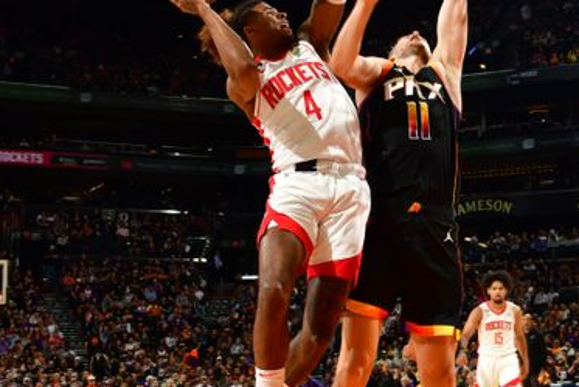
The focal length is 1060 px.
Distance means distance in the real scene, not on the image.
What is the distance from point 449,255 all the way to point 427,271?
14 centimetres

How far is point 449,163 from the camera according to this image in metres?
4.99

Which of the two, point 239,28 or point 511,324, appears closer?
point 239,28

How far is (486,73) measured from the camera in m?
37.1

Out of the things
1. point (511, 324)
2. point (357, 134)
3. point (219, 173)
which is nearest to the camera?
point (357, 134)

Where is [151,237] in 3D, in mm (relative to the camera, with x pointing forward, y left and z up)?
(36803, 4760, -1501)

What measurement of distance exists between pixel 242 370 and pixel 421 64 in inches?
941

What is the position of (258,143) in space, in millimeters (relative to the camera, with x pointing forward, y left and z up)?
(39503, 1147, 1849)

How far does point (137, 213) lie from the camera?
3820cm

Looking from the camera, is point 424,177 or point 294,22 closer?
point 424,177

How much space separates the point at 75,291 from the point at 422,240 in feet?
97.0

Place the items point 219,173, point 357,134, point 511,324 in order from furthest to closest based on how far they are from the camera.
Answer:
point 219,173 > point 511,324 > point 357,134

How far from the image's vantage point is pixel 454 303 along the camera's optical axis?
4.76 meters

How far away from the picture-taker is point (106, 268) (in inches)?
1372

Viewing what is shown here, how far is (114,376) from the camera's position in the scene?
92.0 ft

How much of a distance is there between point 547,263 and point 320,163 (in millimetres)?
30779

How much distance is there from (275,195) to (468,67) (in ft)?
115

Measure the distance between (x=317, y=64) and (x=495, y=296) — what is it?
25.2 ft

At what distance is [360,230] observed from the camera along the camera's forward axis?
4.66 metres

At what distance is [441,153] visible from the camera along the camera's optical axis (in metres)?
4.96

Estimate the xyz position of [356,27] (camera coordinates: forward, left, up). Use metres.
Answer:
(4.92, -0.31, 0.77)

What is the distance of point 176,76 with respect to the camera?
39.4 m

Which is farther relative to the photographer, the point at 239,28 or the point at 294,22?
the point at 294,22
